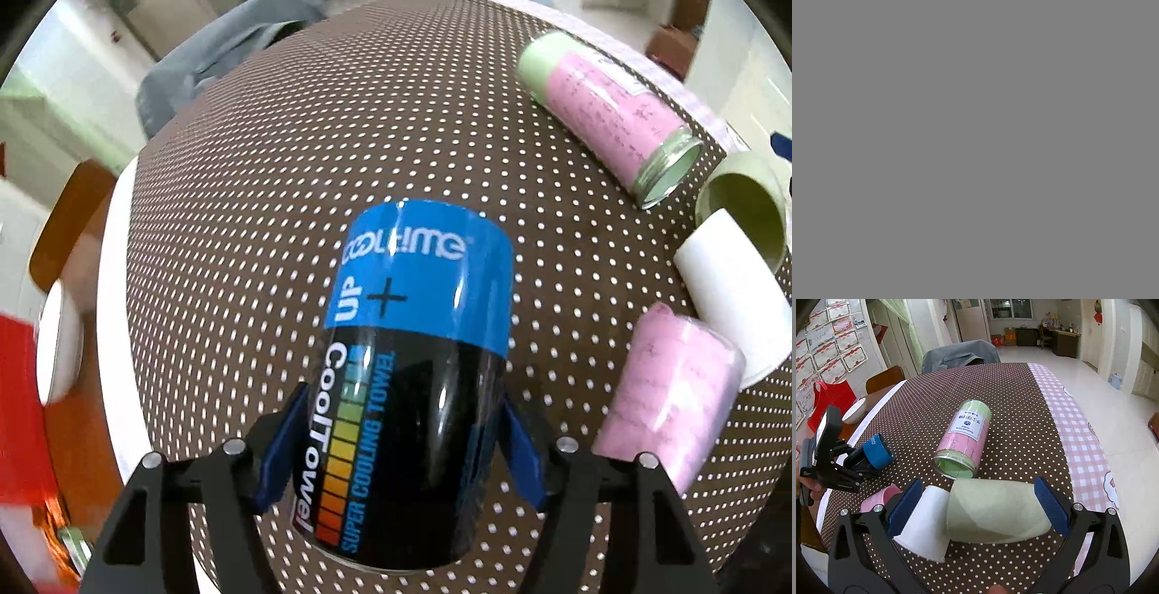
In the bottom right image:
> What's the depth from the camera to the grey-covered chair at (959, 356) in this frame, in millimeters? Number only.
756
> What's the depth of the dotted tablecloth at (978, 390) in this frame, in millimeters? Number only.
406
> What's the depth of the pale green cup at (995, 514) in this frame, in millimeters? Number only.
116
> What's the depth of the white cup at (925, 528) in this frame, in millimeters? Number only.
120
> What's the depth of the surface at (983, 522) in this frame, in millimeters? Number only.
114
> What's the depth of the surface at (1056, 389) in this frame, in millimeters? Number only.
355
